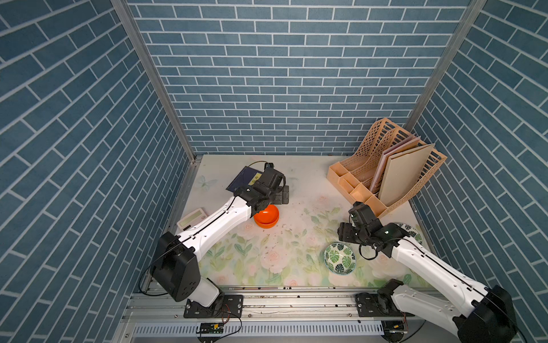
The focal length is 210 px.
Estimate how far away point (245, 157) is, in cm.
124.2
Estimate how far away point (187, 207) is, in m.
1.02
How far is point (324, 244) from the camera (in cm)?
90.5
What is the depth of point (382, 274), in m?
0.83
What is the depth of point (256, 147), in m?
1.23
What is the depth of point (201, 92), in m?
0.96
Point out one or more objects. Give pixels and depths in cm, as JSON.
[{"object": "pink folder behind", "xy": [376, 184], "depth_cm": 93.9}, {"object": "beige folder front", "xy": [404, 169], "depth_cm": 103.7}]
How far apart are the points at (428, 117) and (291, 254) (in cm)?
88.1
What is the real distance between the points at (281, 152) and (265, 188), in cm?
66.1
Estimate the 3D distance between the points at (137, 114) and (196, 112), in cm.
28.1
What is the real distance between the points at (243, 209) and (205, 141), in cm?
79.2
